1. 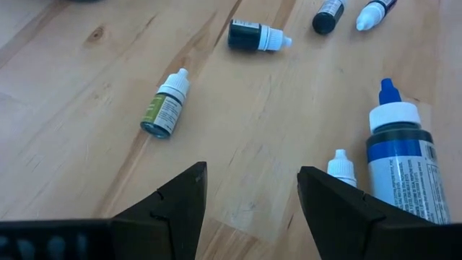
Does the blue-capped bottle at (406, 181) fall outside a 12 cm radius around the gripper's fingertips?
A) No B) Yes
A
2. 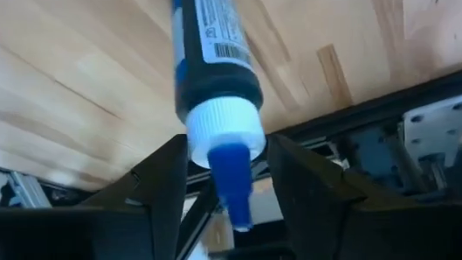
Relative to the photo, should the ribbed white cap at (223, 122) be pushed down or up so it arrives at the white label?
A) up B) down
A
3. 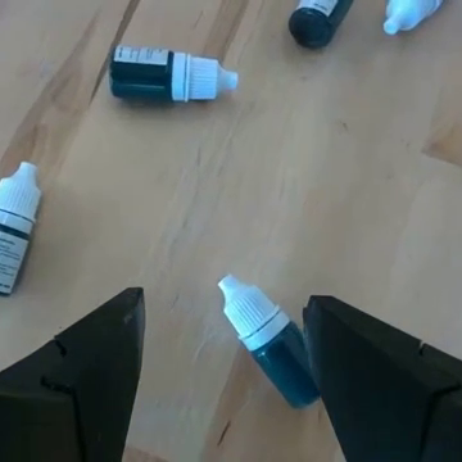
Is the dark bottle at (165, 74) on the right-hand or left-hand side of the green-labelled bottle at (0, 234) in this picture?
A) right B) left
A
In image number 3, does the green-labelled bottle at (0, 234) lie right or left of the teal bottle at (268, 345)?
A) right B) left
B
